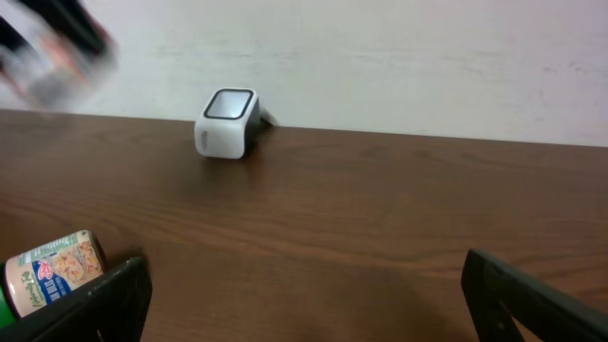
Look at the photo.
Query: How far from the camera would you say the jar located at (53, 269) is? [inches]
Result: 9.5 in
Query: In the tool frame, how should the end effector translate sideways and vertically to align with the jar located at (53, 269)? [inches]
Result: left 7.8 in / down 4.0 in
